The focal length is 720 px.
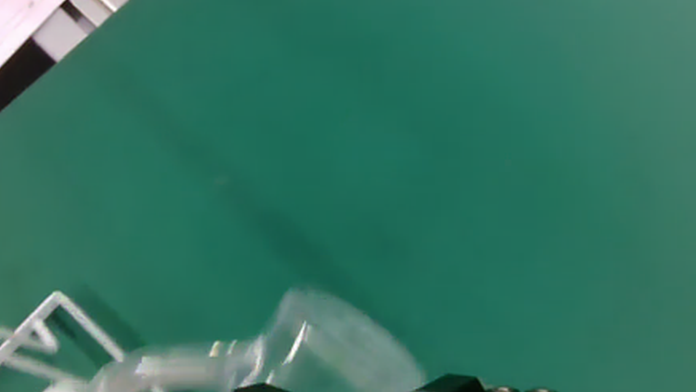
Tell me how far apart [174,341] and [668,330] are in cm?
30.5

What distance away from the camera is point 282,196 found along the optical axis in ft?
1.577

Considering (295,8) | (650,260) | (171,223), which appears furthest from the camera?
(295,8)

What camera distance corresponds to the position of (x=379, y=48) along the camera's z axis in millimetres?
509

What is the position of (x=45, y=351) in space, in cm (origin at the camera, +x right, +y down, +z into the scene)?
(-19.2, 9.8, 46.2)

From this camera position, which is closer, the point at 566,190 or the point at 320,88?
the point at 566,190

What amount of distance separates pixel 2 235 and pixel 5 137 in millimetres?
70

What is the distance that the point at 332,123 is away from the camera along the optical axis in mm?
494

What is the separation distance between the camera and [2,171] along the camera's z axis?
502 mm

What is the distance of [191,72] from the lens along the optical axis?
51.5 cm

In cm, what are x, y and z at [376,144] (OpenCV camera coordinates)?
(1.9, -3.5, 48.7)

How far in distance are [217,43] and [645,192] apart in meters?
0.311

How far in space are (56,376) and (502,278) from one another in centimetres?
28.7

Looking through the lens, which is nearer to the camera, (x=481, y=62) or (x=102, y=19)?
(x=481, y=62)

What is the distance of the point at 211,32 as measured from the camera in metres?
0.523

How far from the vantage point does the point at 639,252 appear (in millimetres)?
450

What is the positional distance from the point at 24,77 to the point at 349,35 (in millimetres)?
236

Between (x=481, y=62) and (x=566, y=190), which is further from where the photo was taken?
(x=481, y=62)

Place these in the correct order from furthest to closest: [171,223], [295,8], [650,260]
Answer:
1. [295,8]
2. [171,223]
3. [650,260]

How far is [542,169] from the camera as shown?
18.57 inches

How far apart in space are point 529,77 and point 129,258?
295 millimetres

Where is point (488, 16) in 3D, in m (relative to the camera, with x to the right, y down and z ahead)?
(0.099, -0.127, 0.509)

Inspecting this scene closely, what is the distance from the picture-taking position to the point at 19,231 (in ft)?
1.600
